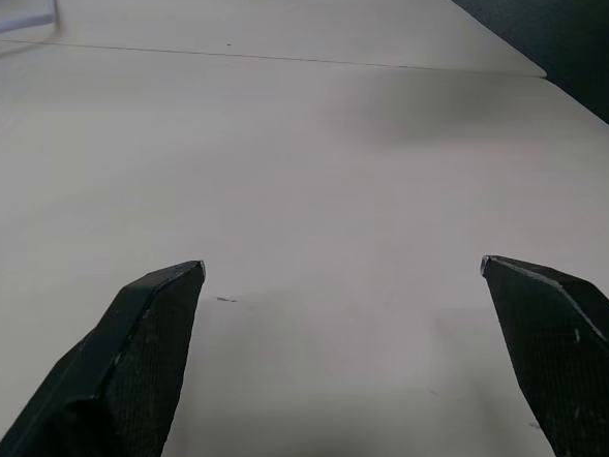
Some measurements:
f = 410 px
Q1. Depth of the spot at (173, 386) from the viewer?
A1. 7.9 cm

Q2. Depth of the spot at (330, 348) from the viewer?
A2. 12.3 cm

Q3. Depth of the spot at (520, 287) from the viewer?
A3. 8.6 cm

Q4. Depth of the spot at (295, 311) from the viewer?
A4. 13.0 cm

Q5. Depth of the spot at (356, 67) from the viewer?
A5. 28.2 cm

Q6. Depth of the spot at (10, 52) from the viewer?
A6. 24.0 cm

